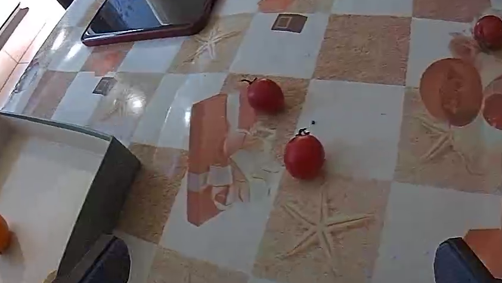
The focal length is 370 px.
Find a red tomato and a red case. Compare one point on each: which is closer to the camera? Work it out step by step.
Red tomato: pixel (304, 157), depth ≈ 19.5 cm
Red case: pixel (198, 25), depth ≈ 30.4 cm
Depths: 19.5 < 30.4
Closer: red tomato
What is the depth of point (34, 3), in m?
1.554
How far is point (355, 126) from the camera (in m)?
0.216
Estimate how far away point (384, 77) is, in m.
0.228
